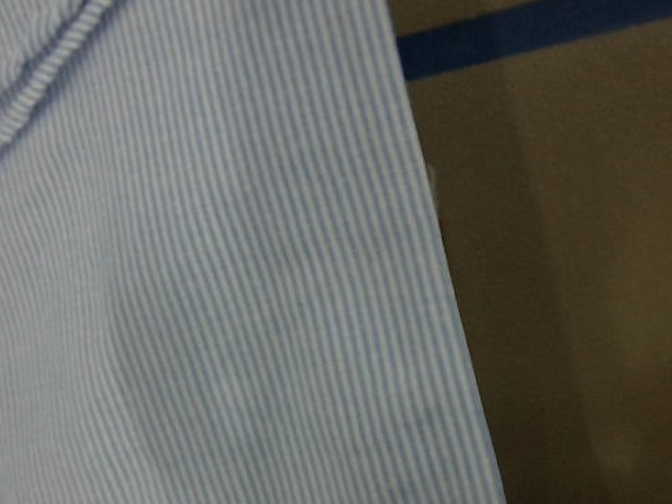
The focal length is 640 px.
How far does the camera sit from the surface at (522, 368)?
a: 3.4cm
b: 14.5cm
c: 7.1cm
d: 1.7cm
=> b
Compute the depth of the surface at (596, 196) in camera coordinates.
a: 3.9cm
b: 13.5cm
c: 25.2cm
d: 7.2cm
=> b
So which is further, the surface at (108, 344) or the surface at (441, 2)?
a: the surface at (108, 344)
b: the surface at (441, 2)
=> a
need distance the surface at (607, 501) to the surface at (522, 368)
a: 0.9cm
b: 3.6cm
c: 1.8cm
=> b
Any idea how far the surface at (441, 2) is from the surface at (511, 274)?
a: 1.3cm
b: 13.6cm
c: 2.9cm
d: 6.3cm
=> d
